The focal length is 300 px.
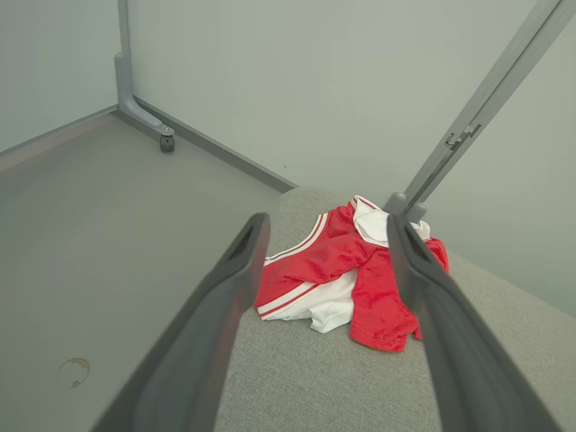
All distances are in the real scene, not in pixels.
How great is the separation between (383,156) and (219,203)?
1.640ft

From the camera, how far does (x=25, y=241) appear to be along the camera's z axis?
73.2 cm

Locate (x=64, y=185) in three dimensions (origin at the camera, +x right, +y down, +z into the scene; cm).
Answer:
(-61.3, -8.6, 84.7)

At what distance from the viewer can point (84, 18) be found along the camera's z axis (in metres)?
0.75

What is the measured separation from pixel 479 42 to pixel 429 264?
597 millimetres

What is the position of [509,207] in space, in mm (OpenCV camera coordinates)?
(527, -19, 640)

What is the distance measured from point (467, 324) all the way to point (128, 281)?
0.79 meters

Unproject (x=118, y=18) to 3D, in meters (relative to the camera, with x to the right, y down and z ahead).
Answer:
(-0.469, -0.548, 0.816)

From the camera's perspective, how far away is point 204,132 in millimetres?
936

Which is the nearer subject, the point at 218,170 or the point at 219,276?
the point at 219,276

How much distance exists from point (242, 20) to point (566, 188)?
0.80 m

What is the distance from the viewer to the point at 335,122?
702 millimetres

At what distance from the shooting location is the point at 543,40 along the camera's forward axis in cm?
42.3

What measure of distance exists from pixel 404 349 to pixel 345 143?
527 millimetres

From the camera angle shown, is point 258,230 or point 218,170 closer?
point 258,230

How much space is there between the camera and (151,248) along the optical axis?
78.5cm

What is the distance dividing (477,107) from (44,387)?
94.9cm

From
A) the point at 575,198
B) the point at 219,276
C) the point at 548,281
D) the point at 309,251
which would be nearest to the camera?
the point at 219,276

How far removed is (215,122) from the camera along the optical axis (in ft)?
2.91

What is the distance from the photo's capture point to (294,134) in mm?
780

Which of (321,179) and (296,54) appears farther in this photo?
(321,179)

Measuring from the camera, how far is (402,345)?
1.027 feet

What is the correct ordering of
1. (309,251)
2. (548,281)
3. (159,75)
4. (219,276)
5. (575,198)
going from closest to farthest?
(219,276), (309,251), (575,198), (548,281), (159,75)
